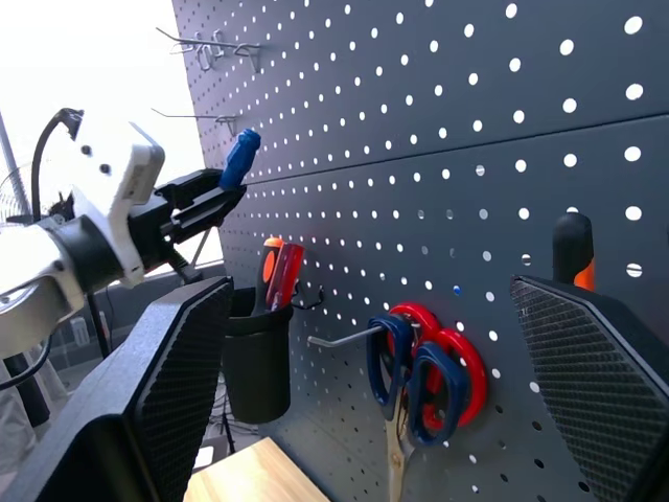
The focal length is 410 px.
The actual distance between the spot at pixel column 525, row 130 and the spot at pixel column 390, row 69 is close to 0.099 m.
Of the spot at pixel column 297, row 151 and the spot at pixel column 525, row 130, nearest the camera position is the spot at pixel column 525, row 130.
When the spot at pixel column 621, row 272 and the spot at pixel column 390, row 69 are compared by distance to the camera, the closer is the spot at pixel column 621, row 272.
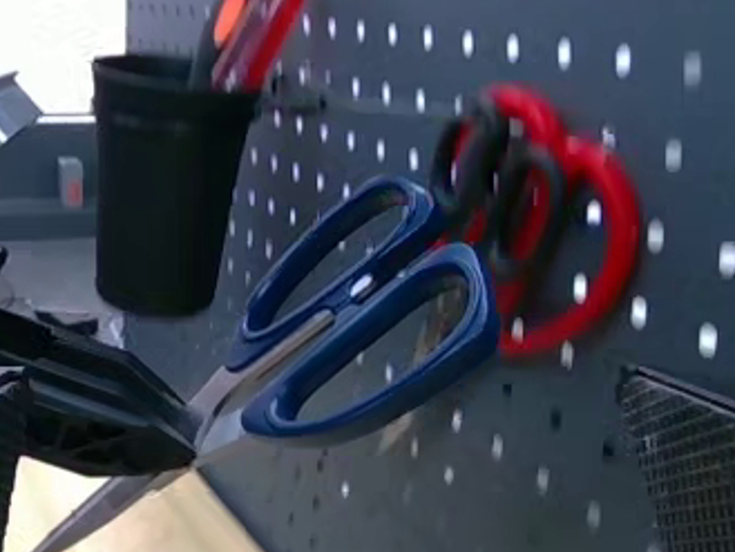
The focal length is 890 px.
The actual distance between the spot at pixel column 432, row 23 and the spot at pixel column 208, row 443 is close to 0.174 m.
When the spot at pixel column 394, row 112 and the spot at pixel column 613, row 65 are compared by distance to the camera, the closer is the spot at pixel column 613, row 65.
